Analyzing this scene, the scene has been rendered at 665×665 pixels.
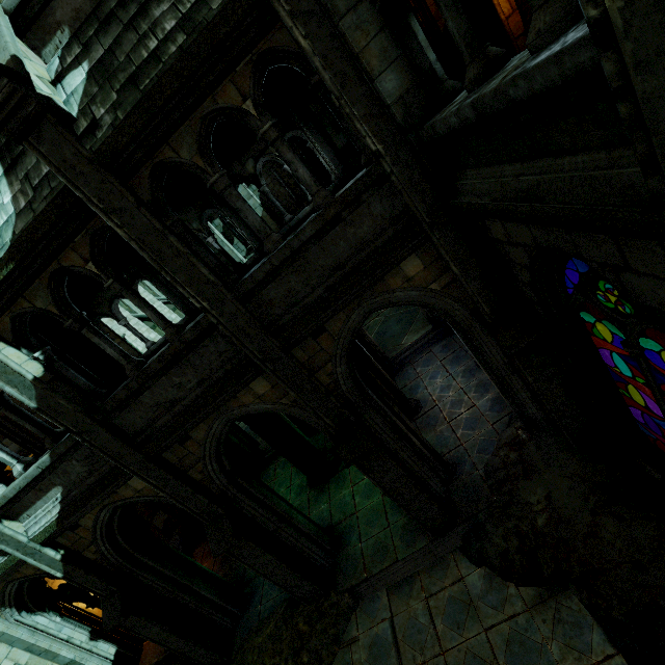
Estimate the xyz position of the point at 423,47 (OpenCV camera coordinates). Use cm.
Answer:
(100, -315, 367)

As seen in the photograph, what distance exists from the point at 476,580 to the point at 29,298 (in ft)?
28.5

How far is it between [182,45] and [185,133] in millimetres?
898

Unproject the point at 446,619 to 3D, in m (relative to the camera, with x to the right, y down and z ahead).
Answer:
(1.98, 5.01, 5.80)

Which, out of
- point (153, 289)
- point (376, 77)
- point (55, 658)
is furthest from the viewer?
point (153, 289)

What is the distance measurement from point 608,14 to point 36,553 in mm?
10254

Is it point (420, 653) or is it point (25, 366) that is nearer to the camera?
point (25, 366)

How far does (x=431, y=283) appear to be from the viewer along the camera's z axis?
17.3 feet

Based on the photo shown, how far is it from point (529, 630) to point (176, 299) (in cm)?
1113

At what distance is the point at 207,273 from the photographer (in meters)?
4.66

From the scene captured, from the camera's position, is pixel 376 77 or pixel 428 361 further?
pixel 428 361

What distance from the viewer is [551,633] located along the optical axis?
15.8 ft

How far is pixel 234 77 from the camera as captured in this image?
415 centimetres

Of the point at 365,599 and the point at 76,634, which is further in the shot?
the point at 76,634

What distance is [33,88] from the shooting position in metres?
3.80

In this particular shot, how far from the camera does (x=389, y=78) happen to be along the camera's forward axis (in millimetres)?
3867

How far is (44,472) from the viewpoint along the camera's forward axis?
19.5 ft

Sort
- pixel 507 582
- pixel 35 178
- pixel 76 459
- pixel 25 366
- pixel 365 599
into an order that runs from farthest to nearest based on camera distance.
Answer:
1. pixel 365 599
2. pixel 76 459
3. pixel 507 582
4. pixel 25 366
5. pixel 35 178

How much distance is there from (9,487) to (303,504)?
22.4 feet

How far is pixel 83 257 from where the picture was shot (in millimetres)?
4824

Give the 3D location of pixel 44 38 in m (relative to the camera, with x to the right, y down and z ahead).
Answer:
(-4.13, -4.21, 4.77)

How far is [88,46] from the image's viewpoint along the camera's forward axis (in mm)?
4457

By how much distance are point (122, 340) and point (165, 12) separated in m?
10.4
